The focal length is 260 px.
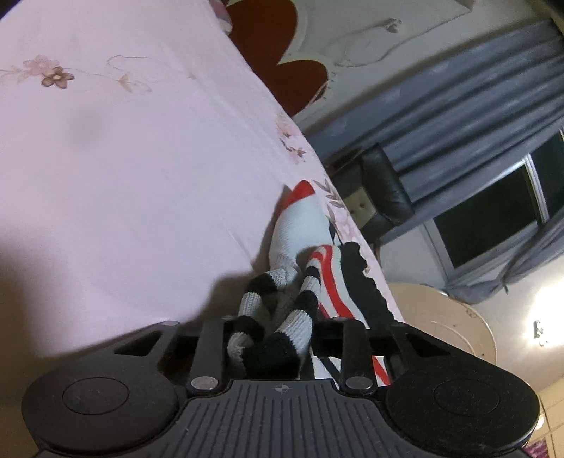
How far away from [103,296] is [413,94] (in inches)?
61.64

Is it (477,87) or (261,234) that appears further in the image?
(477,87)

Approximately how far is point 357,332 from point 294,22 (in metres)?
1.786

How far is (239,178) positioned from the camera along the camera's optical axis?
178 millimetres

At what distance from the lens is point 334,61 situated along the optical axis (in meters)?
1.282

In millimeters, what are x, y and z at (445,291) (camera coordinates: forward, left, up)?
(1538, -1101, -320)

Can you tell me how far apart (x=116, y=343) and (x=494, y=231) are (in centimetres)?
201.5

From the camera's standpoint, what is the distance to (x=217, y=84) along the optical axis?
0.745 ft

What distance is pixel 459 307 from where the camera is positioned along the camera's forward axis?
149.7cm

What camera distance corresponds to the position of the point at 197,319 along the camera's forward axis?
0.342 ft

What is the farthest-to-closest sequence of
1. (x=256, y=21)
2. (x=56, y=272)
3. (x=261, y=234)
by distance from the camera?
(x=256, y=21)
(x=261, y=234)
(x=56, y=272)

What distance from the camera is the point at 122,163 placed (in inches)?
3.97

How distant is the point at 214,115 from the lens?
191mm

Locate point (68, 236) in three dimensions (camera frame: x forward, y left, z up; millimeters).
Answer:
(70, 75, 3)

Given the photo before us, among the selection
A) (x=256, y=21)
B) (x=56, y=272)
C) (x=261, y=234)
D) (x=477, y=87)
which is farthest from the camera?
(x=256, y=21)

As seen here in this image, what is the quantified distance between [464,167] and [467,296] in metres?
0.855

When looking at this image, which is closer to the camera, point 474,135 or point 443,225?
point 474,135

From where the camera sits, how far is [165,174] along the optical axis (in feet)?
0.395

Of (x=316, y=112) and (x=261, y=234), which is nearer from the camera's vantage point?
(x=261, y=234)

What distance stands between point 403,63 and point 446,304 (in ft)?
5.160

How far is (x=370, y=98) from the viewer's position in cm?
124.0

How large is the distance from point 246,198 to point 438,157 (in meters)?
1.446

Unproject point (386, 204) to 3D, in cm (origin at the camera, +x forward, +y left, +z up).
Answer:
(128.3, -53.3, 20.6)
